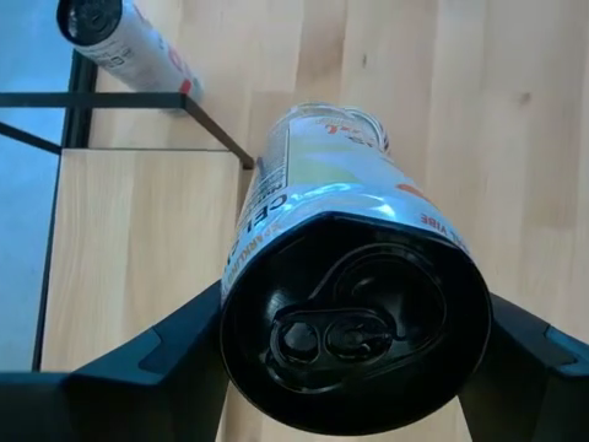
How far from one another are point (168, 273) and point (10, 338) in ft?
4.559

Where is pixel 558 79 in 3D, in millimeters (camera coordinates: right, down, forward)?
(259, -139, 390)

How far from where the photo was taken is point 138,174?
40.2 cm

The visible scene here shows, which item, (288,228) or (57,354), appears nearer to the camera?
(288,228)

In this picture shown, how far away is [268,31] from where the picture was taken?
440 mm

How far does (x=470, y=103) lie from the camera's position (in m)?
0.401

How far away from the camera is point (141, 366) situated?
60 mm

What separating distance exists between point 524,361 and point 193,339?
0.181 ft

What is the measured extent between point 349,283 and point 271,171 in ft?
0.150

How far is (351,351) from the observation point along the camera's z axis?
0.080 meters

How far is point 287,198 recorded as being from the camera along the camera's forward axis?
86 millimetres

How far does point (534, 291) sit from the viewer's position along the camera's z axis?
37.7 centimetres

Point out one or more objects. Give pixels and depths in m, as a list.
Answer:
- shelf (140, 233): 0.396 m
- slim white-and-orange can (323, 161): 0.101 m

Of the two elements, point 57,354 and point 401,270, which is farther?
point 57,354

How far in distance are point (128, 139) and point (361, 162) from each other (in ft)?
1.373

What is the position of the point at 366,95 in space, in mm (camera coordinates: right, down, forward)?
(75, -132, 418)

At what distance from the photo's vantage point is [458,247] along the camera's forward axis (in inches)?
2.85
